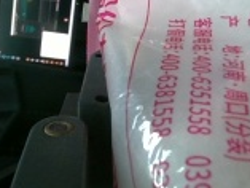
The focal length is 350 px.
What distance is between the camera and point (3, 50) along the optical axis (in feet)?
6.008

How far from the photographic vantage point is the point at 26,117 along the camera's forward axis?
7.069 ft

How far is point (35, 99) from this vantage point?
2.069 meters

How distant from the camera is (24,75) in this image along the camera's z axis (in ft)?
6.635

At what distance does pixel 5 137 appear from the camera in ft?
6.384

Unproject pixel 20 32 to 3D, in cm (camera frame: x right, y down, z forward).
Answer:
(-54.9, -32.2, 180.7)

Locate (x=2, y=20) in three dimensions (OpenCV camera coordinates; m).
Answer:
(-0.639, -0.388, 1.799)

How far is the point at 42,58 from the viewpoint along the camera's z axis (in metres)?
1.837

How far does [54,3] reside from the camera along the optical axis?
177.8 centimetres

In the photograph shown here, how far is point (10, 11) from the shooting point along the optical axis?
1788 mm

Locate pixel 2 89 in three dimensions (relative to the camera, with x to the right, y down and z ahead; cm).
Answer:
(-79.3, -2.8, 225.7)

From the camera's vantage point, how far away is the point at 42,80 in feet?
6.541
